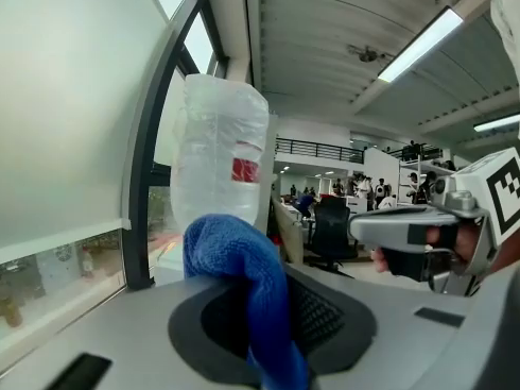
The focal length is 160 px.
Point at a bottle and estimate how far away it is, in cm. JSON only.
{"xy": [225, 116], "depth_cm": 33.8}
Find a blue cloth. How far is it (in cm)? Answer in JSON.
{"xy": [223, 247], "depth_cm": 8.1}
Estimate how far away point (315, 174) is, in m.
4.80
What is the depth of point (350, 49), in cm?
148.6
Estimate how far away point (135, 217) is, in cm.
63.2
